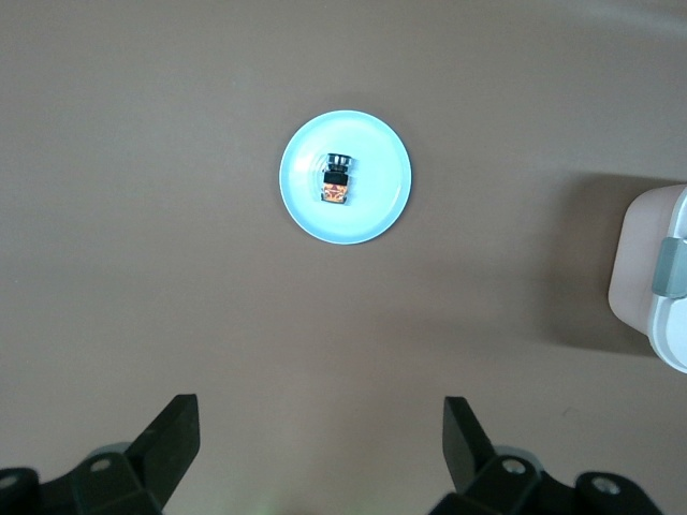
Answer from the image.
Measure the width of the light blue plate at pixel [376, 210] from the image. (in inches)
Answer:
Roughly 7.3 inches
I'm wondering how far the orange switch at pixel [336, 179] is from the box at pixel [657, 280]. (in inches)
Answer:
Roughly 15.8 inches
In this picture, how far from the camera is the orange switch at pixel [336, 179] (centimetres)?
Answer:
Roughly 57.4 centimetres
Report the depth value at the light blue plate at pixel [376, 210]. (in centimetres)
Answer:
Roughly 60.0 centimetres
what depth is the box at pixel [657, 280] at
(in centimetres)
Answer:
Roughly 45.6 centimetres
